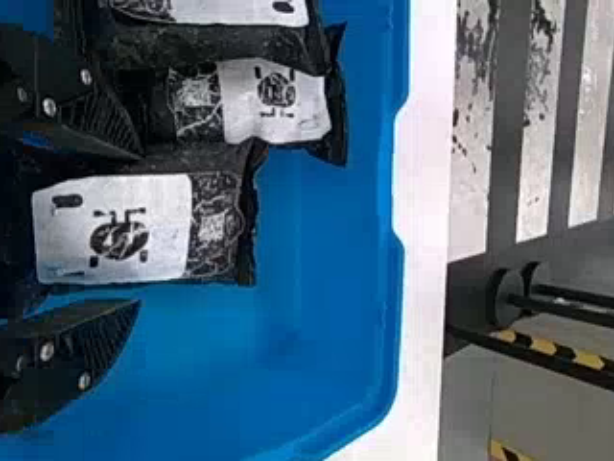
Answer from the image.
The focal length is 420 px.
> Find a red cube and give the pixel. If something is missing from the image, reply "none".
none
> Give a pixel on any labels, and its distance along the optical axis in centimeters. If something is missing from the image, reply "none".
(125, 235), 17.7 cm
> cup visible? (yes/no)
No.
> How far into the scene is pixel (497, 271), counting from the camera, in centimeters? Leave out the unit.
222.5
